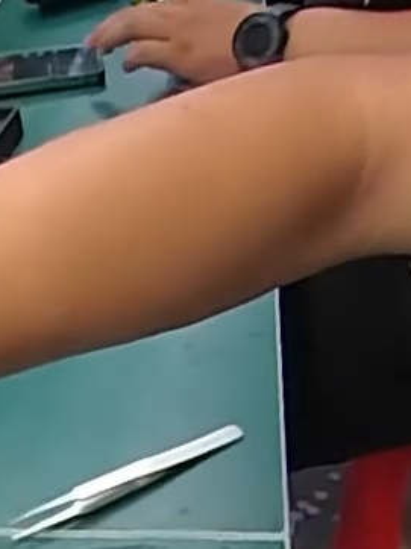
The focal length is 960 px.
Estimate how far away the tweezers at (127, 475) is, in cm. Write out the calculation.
Edges: (11, 535), (243, 430)
Actual size parallel to the image plane ≈ 11.2 cm
Apparent size = √((243 - 11)² + (535 - 430)²) = 255 px
Distance from the camera = focal length · actual size / apparent size = 960 · 11.2 / 255 = 42.2 cm
